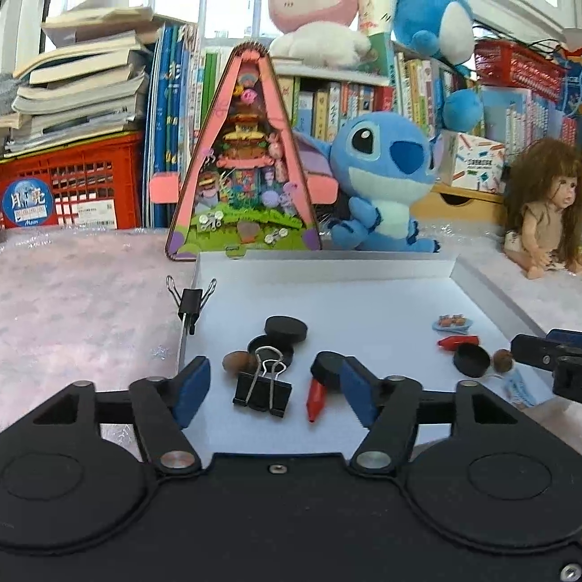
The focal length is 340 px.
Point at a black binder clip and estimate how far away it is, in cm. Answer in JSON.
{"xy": [258, 391], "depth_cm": 20.1}
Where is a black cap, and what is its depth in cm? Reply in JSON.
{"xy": [288, 330], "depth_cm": 25.5}
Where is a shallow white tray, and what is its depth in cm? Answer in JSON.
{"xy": [373, 308], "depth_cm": 31.0}
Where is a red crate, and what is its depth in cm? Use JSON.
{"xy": [504, 63], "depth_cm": 43.7}
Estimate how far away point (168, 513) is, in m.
0.045
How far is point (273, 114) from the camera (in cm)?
31.9
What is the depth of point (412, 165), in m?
0.360
